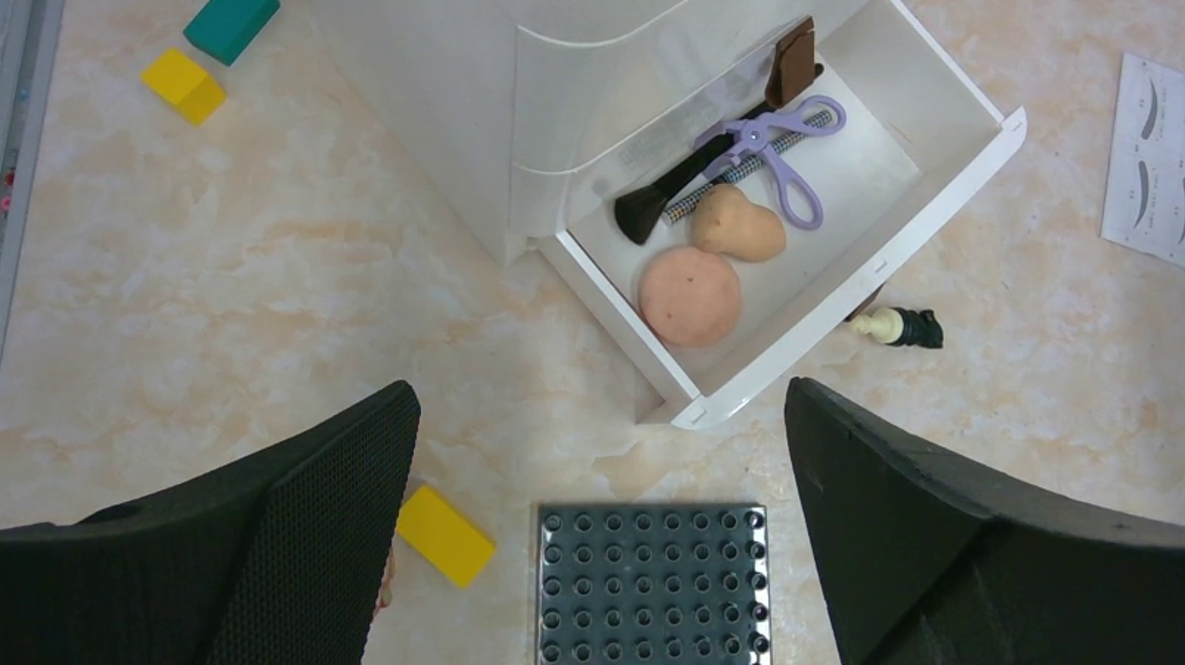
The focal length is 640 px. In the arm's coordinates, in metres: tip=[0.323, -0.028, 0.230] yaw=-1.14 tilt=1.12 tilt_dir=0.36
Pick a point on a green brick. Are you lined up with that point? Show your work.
Green brick: at (240, 6)
Going straight down, the gripper lands at: (544, 438)
Offset right in the picture ≈ -0.180 m
Offset up in the picture ≈ 0.237 m
Picture right, in the arm's axes = (cos(yaw), sin(yaw)) = (cos(-1.14), sin(-1.14)) = (0.418, -0.909)
Picture up, in the arm's axes = (-sin(yaw), cos(yaw)) = (0.909, 0.418)
Move = offset right × picture right + offset up × picture up = -0.180 × (0.418, -0.909) + 0.237 × (0.909, 0.418) = (0.140, 0.263) m
Target = tip + move = (0.323, -0.028) + (0.140, 0.263) = (0.463, 0.235) m
Distance to move = √(0.140² + 0.263²) = 0.298 m
Lined up (within 0.02 m)? 0.298 ≥ 0.02, so no
